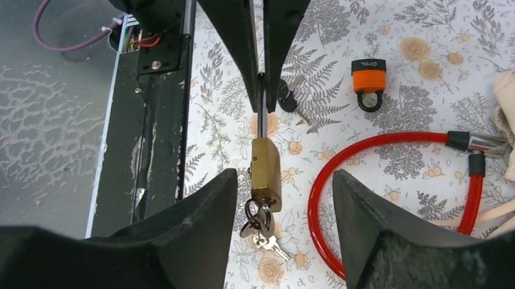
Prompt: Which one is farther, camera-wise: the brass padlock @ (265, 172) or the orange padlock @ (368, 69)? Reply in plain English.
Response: It would be the orange padlock.

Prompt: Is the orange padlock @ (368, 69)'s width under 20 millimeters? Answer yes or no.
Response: no

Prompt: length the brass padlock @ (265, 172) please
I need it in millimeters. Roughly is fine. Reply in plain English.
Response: Around 29 millimeters, longest side.

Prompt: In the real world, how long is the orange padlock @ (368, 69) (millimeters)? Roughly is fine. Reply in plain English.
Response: Approximately 70 millimeters.

